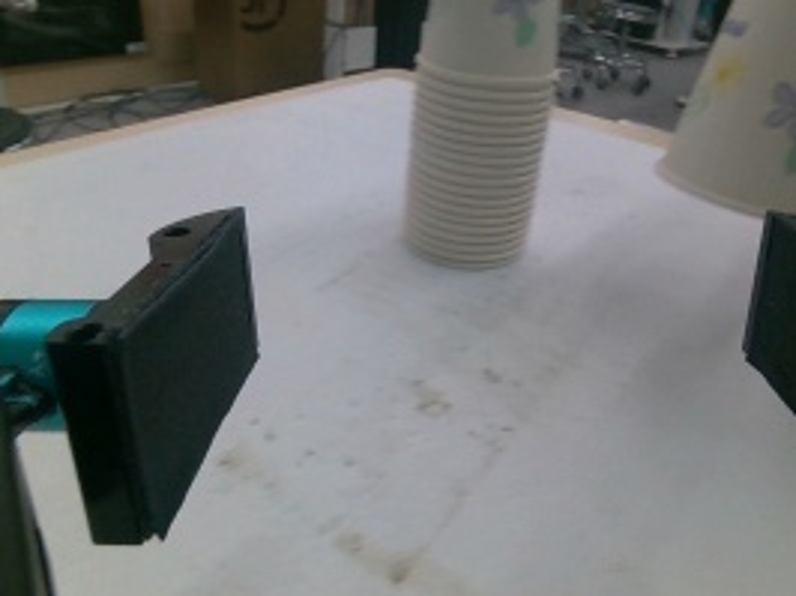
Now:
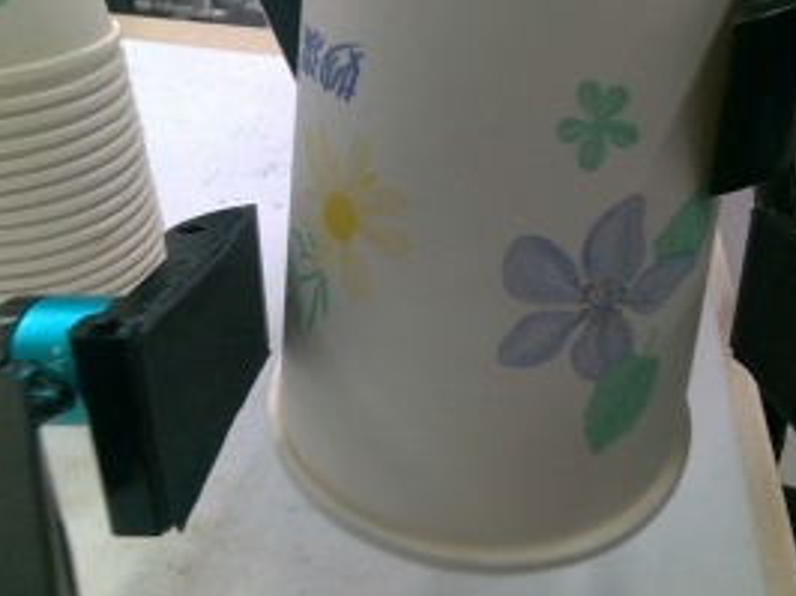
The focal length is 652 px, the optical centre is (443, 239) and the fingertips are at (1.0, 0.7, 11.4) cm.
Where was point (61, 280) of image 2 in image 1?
[480, 214]
